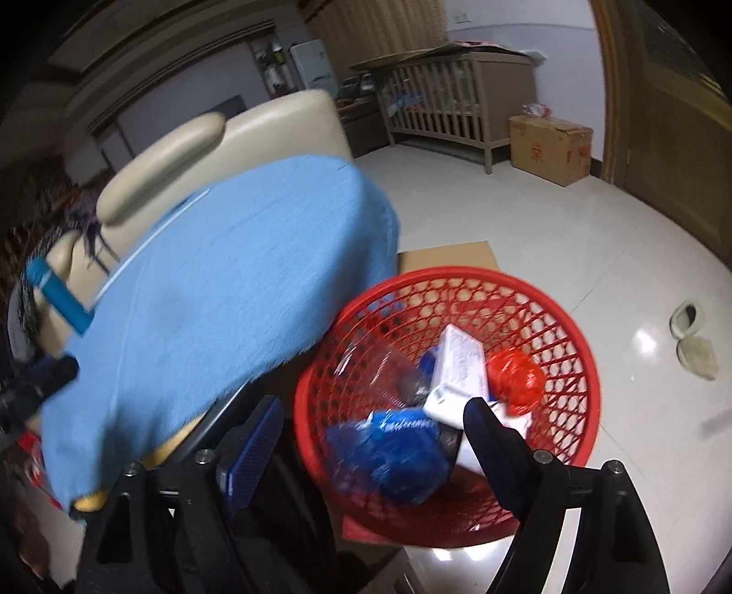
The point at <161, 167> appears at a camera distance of 572 mm.
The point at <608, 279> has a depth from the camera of 830 mm.
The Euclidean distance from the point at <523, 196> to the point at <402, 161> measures 1090 mm.
